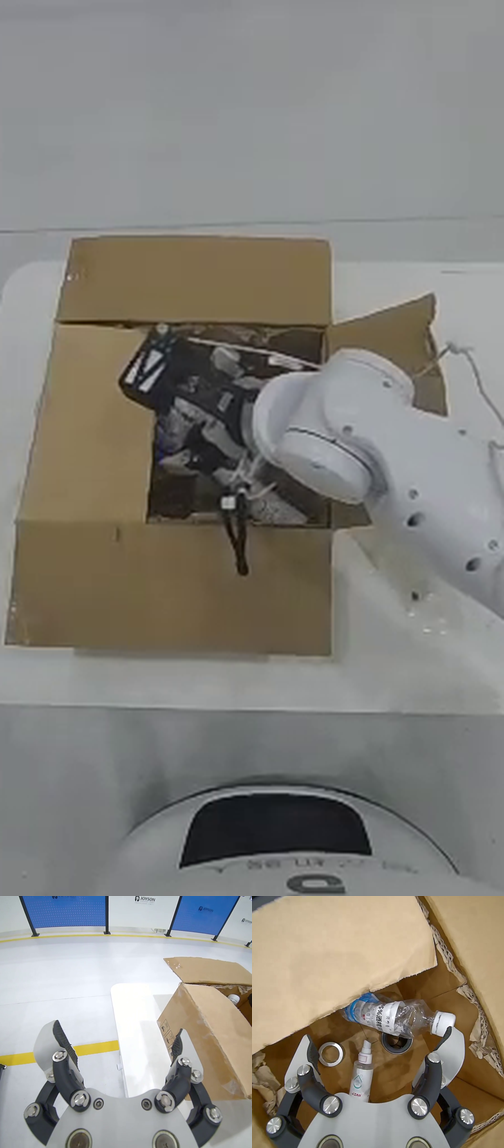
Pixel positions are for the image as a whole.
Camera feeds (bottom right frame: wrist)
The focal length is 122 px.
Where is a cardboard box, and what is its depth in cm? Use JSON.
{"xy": [477, 944], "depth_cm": 10.6}
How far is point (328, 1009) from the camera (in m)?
0.107
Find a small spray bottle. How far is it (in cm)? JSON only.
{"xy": [361, 1071], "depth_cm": 21.4}
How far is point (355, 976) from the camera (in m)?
0.107
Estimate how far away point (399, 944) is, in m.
0.109
